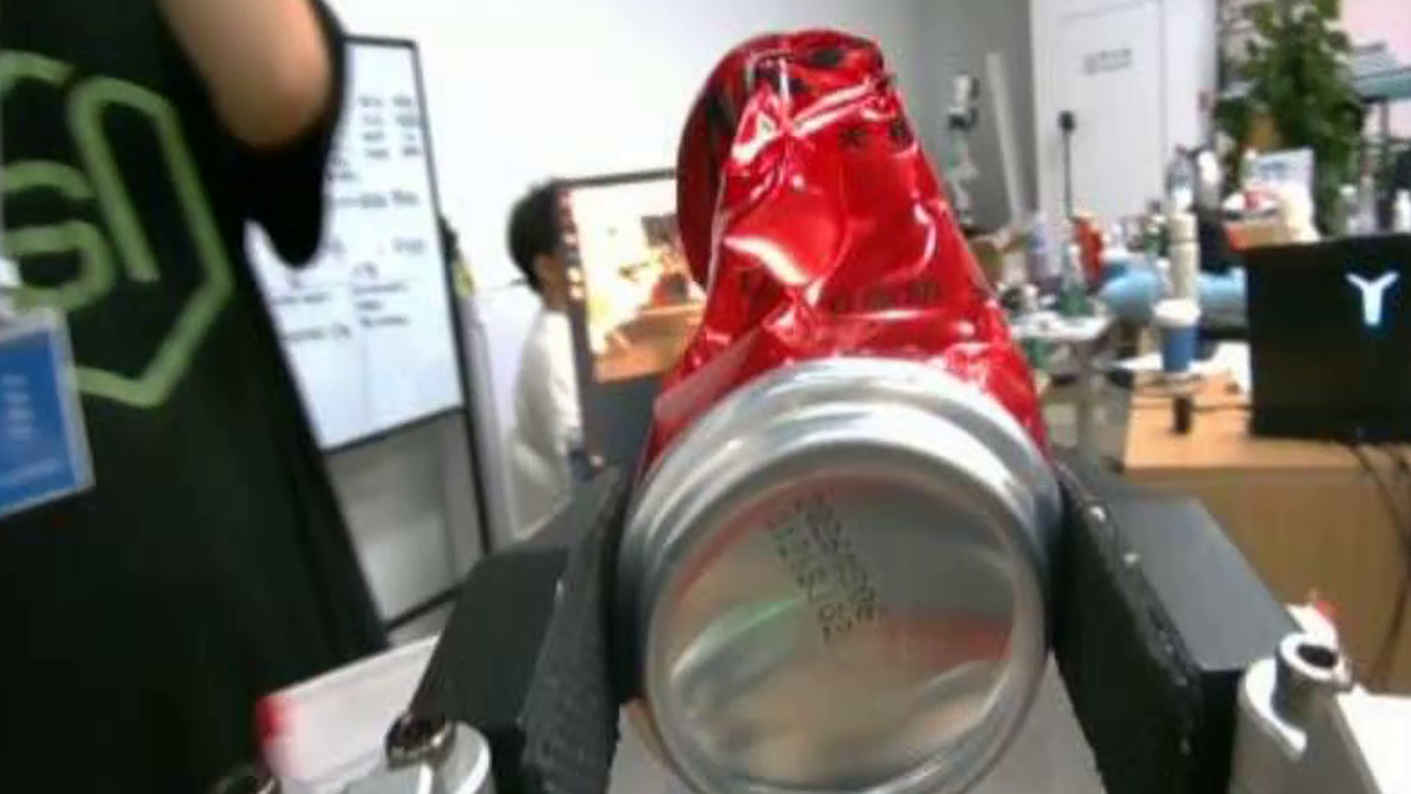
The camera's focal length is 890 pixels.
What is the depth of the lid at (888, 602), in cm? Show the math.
Physical size ≈ 4.8 cm
Edges: (621, 579), (1046, 617)
Size in the image = √((1046 − 621)² + (617 − 579)²) = 427 px
Depth = focal length × physical size / size in the image = 890 × 4.8 / 427 = 10.0 cm
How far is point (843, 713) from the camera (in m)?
0.104
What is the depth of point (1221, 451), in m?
1.477
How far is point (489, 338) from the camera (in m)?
3.426
